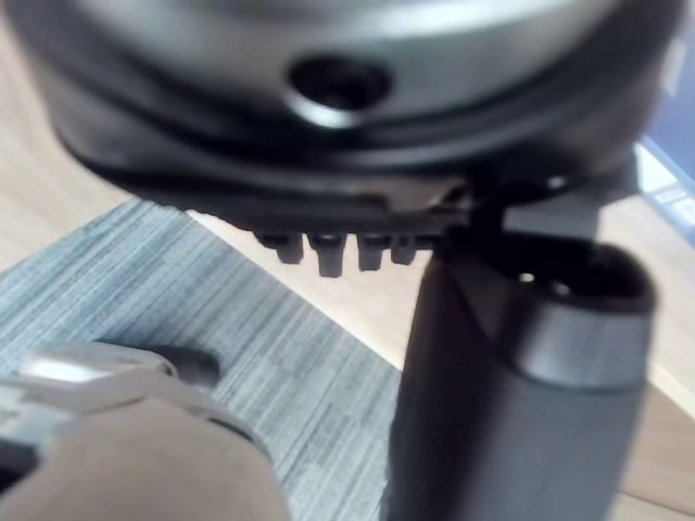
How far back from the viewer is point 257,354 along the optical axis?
1.826 feet

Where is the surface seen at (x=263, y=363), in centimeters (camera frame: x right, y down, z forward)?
(-17.1, 13.8, 55.7)

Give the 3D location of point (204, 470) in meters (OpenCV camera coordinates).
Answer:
(-0.049, 0.058, 0.101)

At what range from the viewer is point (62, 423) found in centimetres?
9.8

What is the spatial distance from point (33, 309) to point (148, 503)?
1.904 ft

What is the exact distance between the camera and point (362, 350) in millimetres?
620

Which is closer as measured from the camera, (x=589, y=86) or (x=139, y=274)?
(x=589, y=86)

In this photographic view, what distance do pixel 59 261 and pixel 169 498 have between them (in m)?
0.590

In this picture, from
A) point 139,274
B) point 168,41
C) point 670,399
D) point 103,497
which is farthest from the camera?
point 139,274

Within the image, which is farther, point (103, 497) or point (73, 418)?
point (73, 418)

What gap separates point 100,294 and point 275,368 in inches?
11.54

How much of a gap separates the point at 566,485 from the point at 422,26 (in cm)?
5.7

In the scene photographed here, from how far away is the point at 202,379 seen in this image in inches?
20.39

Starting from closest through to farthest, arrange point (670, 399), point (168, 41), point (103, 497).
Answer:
point (168, 41) < point (103, 497) < point (670, 399)

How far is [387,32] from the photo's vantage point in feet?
0.120

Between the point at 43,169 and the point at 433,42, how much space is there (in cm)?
49.9

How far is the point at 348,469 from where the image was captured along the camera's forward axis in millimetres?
566

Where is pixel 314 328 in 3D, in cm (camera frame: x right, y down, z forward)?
(-9.0, 8.5, 59.9)

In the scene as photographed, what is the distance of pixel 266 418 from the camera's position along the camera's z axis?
540 millimetres

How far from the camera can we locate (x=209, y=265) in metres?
0.561

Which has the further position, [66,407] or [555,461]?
[66,407]

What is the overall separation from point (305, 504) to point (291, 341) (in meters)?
0.263

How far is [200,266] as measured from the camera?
21.88 inches
